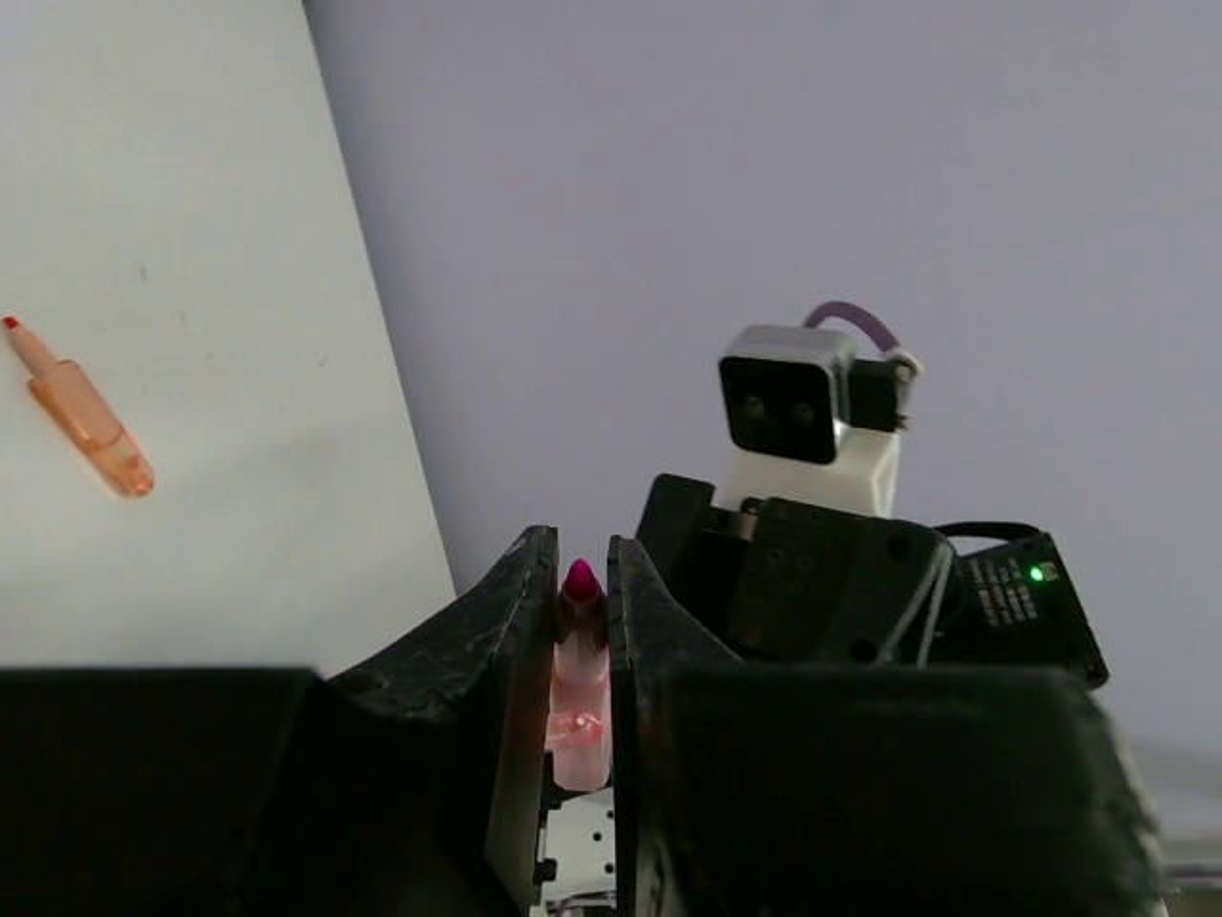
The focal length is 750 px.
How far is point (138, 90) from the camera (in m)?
0.494
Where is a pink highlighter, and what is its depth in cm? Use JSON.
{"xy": [579, 725], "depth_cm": 15.3}
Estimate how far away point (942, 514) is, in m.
0.714
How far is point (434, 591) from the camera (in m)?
0.758
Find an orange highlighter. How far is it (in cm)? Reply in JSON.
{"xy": [62, 386], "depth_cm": 39.5}
